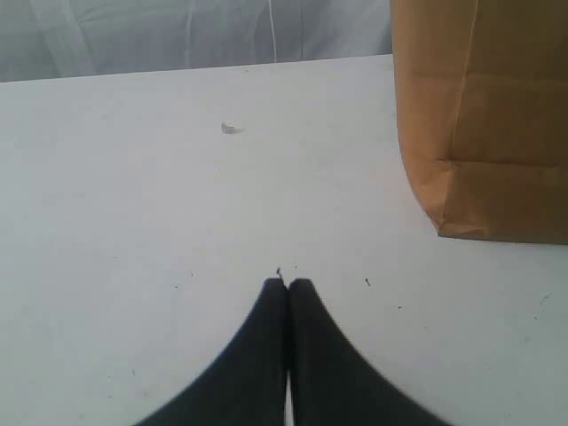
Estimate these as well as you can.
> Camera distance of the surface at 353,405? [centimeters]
6.4
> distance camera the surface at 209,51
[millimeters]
782
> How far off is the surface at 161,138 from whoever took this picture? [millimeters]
528
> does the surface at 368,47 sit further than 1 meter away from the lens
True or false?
false
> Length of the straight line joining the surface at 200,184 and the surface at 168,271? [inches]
4.8
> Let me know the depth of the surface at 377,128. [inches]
21.1
